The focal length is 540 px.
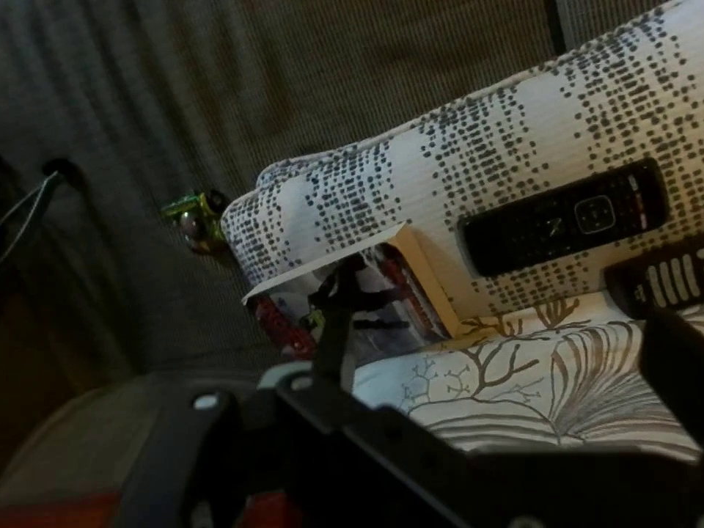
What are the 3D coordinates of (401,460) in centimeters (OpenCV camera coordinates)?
(0.8, 3.1, 8.4)

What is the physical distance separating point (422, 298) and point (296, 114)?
309 mm

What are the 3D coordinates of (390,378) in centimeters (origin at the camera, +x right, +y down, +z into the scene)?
(3.4, 10.0, 46.7)

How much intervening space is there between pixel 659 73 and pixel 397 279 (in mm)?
252

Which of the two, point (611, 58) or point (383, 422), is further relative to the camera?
point (611, 58)

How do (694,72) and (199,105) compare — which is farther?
(199,105)

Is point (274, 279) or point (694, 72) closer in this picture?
point (694, 72)

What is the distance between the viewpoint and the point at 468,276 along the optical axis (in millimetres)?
456

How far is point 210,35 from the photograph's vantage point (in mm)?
630

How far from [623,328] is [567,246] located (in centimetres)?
7.8

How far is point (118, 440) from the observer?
675 mm

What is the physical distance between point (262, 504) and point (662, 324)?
0.488m

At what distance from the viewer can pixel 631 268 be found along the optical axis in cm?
40.1

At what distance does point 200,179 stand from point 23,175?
0.272 metres

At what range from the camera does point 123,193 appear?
0.751 metres

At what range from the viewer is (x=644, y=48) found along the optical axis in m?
0.387

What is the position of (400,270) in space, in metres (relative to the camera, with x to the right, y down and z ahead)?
(0.040, 0.005, 0.440)

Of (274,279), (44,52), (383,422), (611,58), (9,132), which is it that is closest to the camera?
(383,422)

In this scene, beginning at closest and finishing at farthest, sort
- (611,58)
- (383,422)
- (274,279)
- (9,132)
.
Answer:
1. (383,422)
2. (611,58)
3. (274,279)
4. (9,132)

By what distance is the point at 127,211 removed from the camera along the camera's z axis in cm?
75.8

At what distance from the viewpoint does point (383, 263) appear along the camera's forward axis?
442 millimetres

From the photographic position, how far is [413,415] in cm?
41.8

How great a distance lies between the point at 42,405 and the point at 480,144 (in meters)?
0.771
